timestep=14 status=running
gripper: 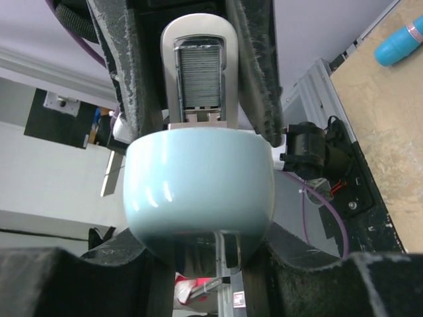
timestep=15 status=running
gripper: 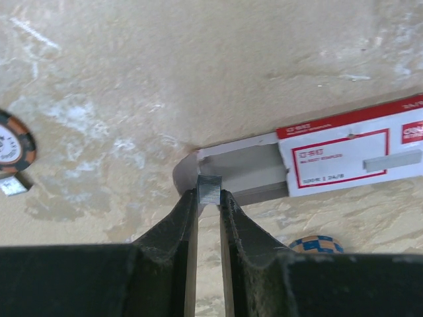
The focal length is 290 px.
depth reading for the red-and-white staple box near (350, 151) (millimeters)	133
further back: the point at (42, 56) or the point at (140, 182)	point at (140, 182)
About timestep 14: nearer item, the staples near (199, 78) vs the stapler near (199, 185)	stapler
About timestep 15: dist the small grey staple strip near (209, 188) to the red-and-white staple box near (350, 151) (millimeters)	70
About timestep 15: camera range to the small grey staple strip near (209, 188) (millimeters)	146
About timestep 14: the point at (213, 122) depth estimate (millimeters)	110
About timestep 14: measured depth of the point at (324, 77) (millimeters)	669
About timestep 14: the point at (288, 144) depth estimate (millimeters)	489
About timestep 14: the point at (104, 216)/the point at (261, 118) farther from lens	point at (104, 216)
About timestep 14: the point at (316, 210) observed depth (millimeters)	585
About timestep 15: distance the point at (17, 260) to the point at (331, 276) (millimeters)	36
